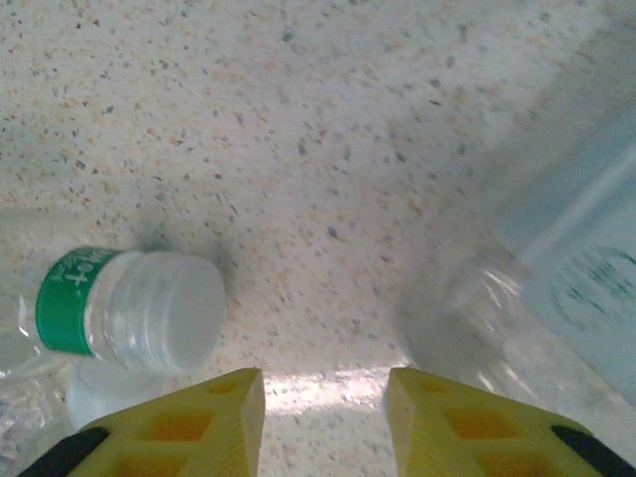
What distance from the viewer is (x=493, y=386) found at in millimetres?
137

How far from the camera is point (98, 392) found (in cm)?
13.3

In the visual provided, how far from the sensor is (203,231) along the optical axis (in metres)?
0.154

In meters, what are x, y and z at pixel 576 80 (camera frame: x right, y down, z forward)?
(0.073, -0.046, 0.110)

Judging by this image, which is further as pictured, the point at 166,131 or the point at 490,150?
the point at 166,131

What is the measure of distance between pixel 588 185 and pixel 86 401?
6.99 inches

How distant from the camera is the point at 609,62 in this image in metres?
0.107

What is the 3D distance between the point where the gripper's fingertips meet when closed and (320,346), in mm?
59

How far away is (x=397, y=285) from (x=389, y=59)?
7.5cm

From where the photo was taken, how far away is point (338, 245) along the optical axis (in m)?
0.140

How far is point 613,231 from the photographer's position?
0.071 meters

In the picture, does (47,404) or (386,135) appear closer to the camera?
(386,135)

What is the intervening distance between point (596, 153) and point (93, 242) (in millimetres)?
191

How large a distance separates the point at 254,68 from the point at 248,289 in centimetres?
8.2

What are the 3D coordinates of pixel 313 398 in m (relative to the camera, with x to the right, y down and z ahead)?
(-0.002, 0.064, 0.158)

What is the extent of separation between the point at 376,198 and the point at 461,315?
1.97 inches

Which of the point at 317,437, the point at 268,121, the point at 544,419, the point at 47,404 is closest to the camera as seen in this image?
the point at 544,419

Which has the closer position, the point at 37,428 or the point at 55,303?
the point at 55,303

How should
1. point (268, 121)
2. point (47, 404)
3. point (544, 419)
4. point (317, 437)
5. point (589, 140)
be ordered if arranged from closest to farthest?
point (544, 419) < point (589, 140) < point (268, 121) < point (317, 437) < point (47, 404)

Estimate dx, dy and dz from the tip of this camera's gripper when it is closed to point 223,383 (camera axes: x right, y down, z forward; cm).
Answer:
(-2.2, -0.5, -1.2)

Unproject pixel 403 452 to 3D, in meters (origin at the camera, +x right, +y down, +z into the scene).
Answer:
(0.017, 0.043, 0.080)

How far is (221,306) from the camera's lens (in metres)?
0.143

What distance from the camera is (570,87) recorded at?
0.110 metres

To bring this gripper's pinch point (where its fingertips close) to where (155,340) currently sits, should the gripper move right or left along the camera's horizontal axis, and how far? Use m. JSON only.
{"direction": "left", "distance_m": 0.050}

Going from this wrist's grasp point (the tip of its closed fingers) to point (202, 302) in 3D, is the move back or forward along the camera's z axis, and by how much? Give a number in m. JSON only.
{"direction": "forward", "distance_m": 0.038}

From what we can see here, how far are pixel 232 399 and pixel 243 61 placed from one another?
11.1cm

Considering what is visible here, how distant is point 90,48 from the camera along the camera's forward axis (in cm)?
14.8
